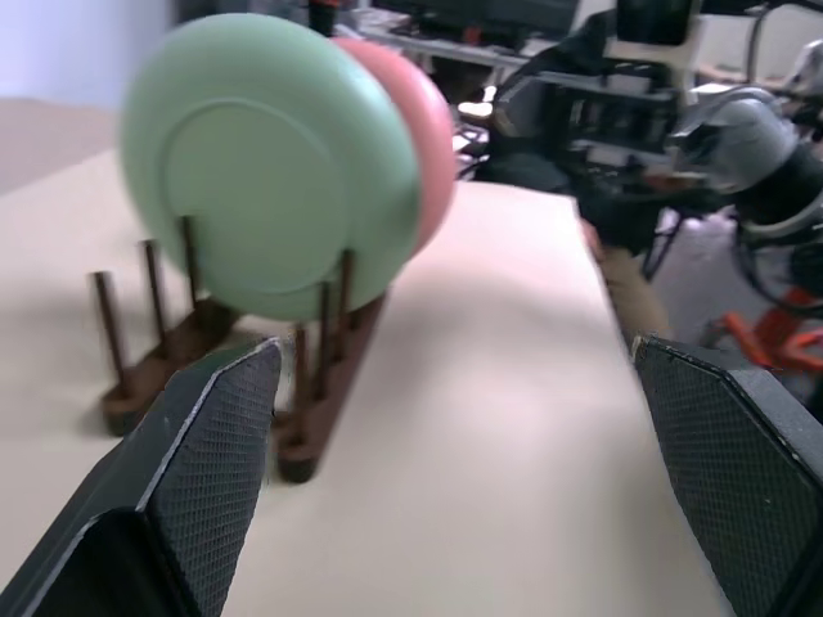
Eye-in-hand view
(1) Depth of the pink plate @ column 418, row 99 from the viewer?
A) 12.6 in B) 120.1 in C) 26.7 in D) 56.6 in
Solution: A)
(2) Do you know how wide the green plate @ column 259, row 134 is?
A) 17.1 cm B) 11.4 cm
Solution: A)
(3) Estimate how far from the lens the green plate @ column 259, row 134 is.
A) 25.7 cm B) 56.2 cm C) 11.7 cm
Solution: A)
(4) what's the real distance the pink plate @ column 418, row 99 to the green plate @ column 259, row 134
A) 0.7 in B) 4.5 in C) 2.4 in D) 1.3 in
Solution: B)
